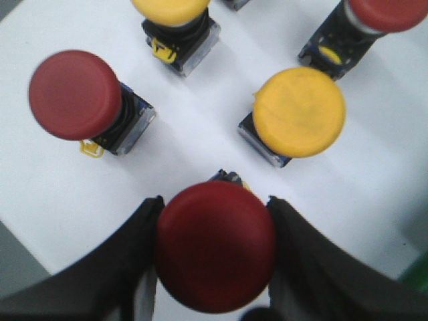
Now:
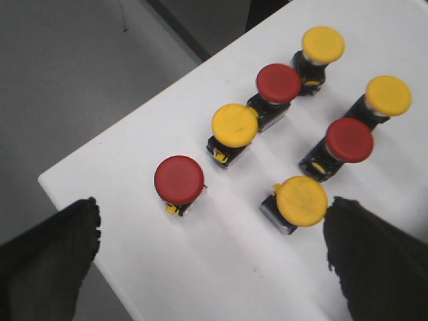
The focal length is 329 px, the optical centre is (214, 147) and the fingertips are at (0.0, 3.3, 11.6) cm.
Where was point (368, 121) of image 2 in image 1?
out of view
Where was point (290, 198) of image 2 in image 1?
[276, 111]
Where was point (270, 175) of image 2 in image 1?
[253, 79]
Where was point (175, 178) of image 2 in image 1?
[64, 96]
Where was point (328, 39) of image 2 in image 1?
out of view
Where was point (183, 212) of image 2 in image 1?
[117, 150]
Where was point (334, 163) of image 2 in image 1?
[357, 42]
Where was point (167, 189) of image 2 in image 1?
[52, 117]
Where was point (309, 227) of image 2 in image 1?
[312, 157]
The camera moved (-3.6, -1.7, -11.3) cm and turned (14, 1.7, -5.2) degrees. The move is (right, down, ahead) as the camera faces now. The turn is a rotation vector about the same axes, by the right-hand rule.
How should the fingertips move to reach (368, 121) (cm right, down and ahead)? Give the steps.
Same point in image 1: out of view, so can't triangulate
Depth by eye ≈ 30.8 cm
Right of the camera ≈ 14.2 cm
Down from the camera ≈ -2.4 cm
Offset = (right, down, depth) − fingertips = (14.2, -2.4, 30.8) − (0.0, 3.3, 11.6) = (14.2, -5.7, 19.2) cm
Is that point where the fingertips would close? no
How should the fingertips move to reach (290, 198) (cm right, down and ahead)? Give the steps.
Same point in image 1: (276, 111)
Lens distortion: small
Without the rotation = (276, 111) rotated by (-14, -1.7, 5.2) degrees = (266, 197)
Disparity in x = 266 − 290 = -24 px
Pixels from centre = 266 − 214 = 52 px
Depth = (focal length × move right − pixels from centre × move ahead) / disparity = (329 × (-3.6) − 52 × (-11.3)) / (-24) = (-1184.4 − (-587.6)) / (-24) = -596.8 / (-24) = 24.9 cm
Right of the camera = (x − centre x) × depth / focal length = (290 − 214) × 24.9 / 329 = 5.8 cm
Down from the camera = (y − centre y) × depth / focal length = (198 − 147) × 24.9 / 329 = 3.9 cm
Offset = (right, down, depth) − fingertips = (5.8, 3.9, 24.9) − (0.0, 3.3, 11.6) = (5.8, 0.6, 13.3) cm
Is that point where the fingertips would close? no
